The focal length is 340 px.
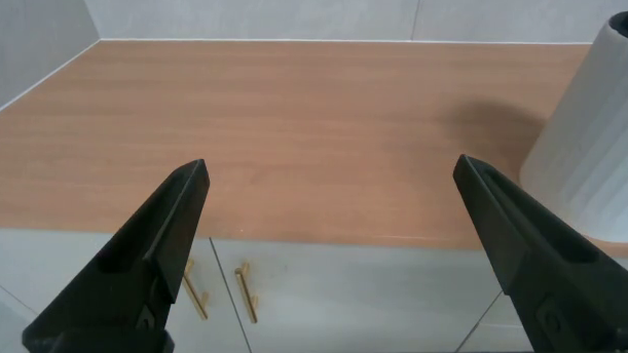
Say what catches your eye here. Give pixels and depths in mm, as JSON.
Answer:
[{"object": "holder", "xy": [591, 139], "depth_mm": 338}]

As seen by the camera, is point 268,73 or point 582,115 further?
point 268,73

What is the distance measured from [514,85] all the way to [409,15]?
0.953 feet

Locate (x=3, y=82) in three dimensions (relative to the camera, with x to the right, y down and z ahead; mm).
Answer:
(-572, -173, 599)

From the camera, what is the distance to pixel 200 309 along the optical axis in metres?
0.515

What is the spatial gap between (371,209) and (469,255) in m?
0.132

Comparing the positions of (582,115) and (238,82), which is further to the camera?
(238,82)

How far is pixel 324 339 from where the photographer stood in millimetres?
641

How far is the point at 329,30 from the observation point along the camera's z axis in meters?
0.806

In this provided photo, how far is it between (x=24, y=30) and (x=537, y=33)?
1106 millimetres

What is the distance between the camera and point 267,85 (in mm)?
642

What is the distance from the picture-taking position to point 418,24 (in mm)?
791

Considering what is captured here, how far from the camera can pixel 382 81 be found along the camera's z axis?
0.654 m

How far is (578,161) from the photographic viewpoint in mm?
355

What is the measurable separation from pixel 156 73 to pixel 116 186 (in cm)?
34.6

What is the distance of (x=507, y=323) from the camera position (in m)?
0.562

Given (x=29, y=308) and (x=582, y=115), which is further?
(x=29, y=308)

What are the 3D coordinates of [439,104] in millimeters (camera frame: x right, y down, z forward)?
(222, -128, 590)
